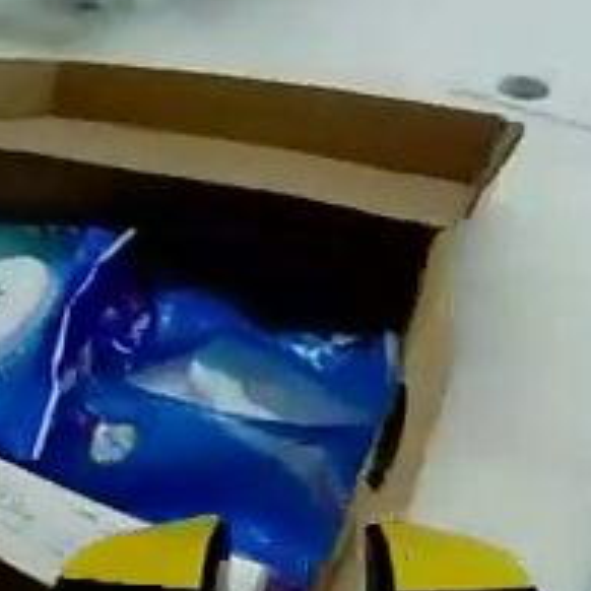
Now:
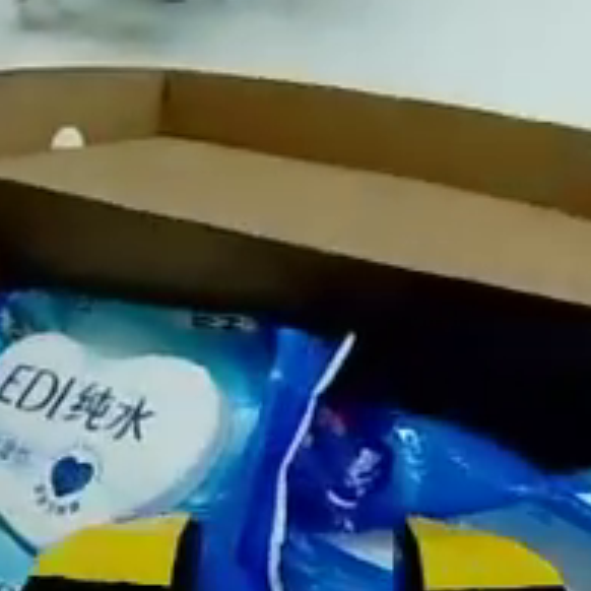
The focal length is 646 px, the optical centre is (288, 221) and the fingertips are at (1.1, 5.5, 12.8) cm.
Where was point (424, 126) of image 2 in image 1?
[256, 99]
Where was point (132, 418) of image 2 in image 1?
out of view
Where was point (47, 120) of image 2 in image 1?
out of view
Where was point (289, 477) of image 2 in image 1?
[78, 323]
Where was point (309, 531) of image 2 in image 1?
[102, 373]
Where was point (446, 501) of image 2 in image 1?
[182, 340]
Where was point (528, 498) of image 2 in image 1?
[244, 339]
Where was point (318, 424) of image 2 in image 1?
[116, 297]
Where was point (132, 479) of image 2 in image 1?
out of view
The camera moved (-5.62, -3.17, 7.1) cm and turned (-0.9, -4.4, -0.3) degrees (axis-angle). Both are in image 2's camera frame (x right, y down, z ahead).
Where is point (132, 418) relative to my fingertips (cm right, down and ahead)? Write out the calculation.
Same point in image 1: out of view, so can't triangulate
Depth by eye ≈ 18.0 cm
Right of the camera ≈ -4.6 cm
Down from the camera ≈ 5.8 cm
From the fingertips = (right, down, depth) − fingertips = (-4.6, 5.8, 18.0) − (1.1, 5.5, 12.8) = (-5.7, 0.3, 5.2) cm
Is that point where the fingertips would close? no
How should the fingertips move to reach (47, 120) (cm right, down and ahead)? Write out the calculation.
Same point in image 1: out of view, so can't triangulate
Depth by eye ≈ 28.3 cm
Right of the camera ≈ -11.2 cm
Down from the camera ≈ -4.7 cm
From the fingertips = (right, down, depth) − fingertips = (-11.2, -4.7, 28.3) − (1.1, 5.5, 12.8) = (-12.3, -10.2, 15.5) cm
Is that point where the fingertips would close? no
